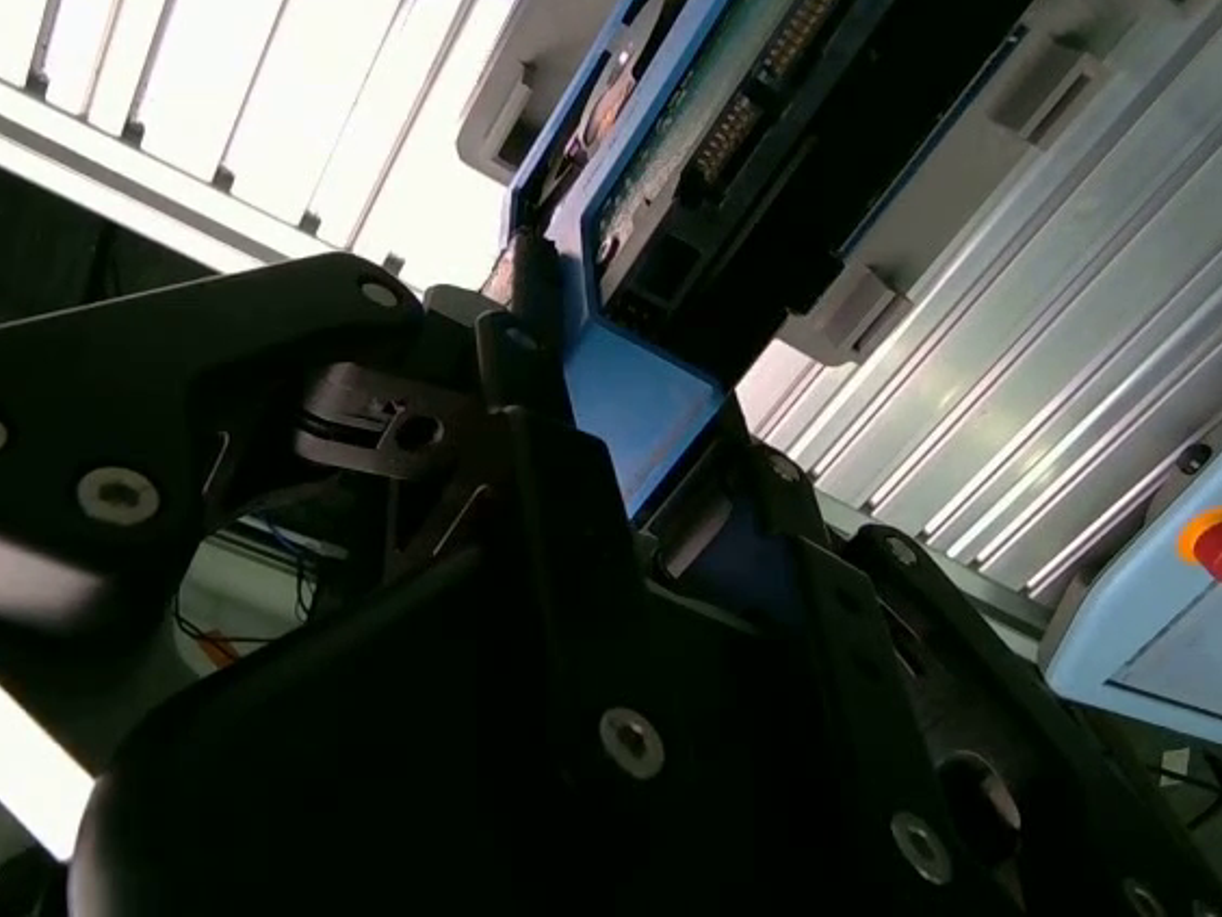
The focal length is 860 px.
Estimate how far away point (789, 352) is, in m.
0.41
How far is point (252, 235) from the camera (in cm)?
37.8
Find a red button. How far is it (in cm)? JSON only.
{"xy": [1218, 547], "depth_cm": 40.0}
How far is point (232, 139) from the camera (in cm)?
35.7
